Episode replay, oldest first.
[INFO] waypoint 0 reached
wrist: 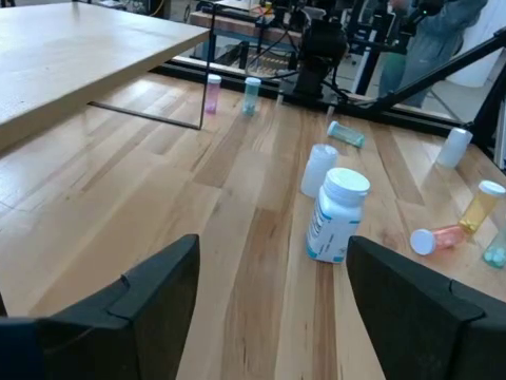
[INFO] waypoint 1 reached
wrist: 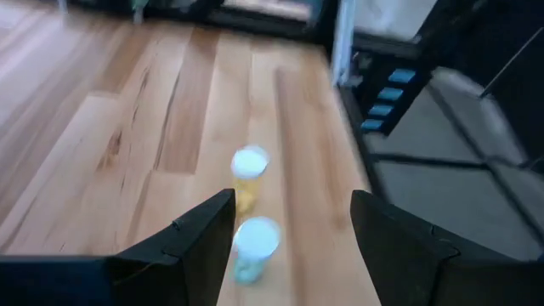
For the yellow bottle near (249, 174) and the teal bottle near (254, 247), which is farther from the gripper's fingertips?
yellow bottle

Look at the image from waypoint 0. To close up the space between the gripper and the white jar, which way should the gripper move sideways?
right

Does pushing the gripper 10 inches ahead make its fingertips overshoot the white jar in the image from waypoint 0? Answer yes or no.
yes

